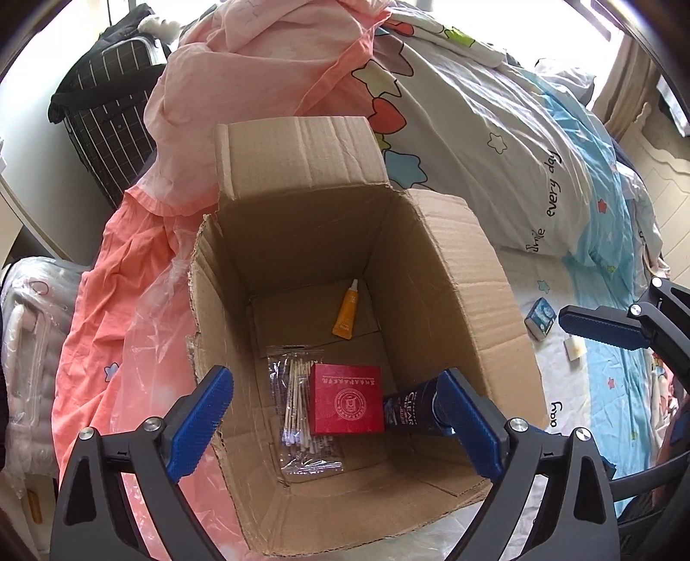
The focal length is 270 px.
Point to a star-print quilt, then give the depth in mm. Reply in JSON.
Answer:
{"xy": [496, 143], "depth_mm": 264}

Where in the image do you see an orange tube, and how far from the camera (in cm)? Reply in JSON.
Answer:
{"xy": [345, 315], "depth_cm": 30.7}

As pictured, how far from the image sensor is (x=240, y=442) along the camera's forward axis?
16.6 cm

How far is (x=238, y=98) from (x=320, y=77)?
0.274 ft

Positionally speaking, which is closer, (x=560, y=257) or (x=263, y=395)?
(x=263, y=395)

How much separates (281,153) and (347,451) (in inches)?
11.55

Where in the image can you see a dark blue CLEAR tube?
(410, 410)

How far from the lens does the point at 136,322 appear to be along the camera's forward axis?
0.236 meters

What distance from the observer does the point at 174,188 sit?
23.9 cm

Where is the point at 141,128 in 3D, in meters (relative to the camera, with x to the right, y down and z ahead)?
(-0.472, -0.406, 0.419)

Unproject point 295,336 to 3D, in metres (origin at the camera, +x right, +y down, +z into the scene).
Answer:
(-0.045, 0.048, 0.303)

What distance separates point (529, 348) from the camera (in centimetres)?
17.7

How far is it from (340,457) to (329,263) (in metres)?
0.215

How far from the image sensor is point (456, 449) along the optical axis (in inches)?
6.89

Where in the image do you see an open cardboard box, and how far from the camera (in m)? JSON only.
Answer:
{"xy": [453, 276], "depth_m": 0.178}

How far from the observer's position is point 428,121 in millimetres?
250

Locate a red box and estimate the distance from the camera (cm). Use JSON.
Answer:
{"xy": [347, 399], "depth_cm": 23.7}

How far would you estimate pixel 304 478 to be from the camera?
23.0 cm

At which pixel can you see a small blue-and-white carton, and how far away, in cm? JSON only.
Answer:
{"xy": [540, 317], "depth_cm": 32.9}

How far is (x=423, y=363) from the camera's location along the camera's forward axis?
224 mm

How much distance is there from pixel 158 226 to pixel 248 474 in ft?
1.163

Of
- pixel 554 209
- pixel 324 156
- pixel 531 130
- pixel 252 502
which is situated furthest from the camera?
pixel 554 209

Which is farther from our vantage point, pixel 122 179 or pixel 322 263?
pixel 122 179
